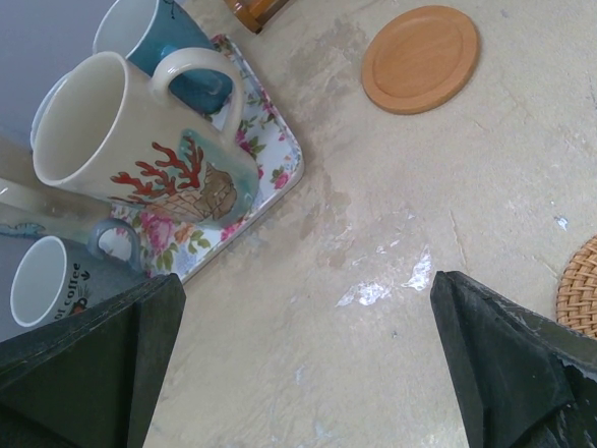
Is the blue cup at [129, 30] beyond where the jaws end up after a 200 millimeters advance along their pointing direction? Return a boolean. true
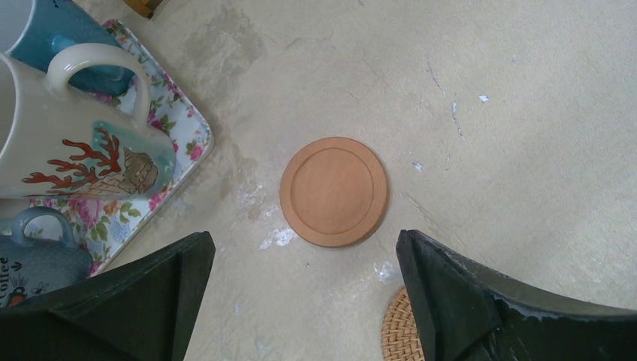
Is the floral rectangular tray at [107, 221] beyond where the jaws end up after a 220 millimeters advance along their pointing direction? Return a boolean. false
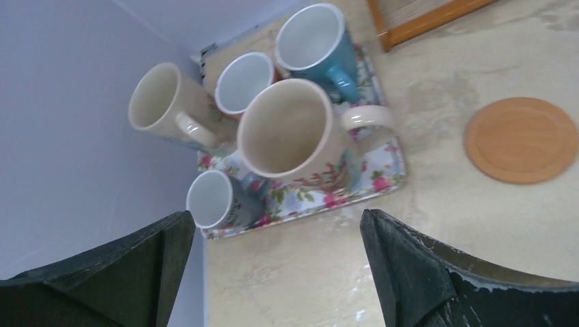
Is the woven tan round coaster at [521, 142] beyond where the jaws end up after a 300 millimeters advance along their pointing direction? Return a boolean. false
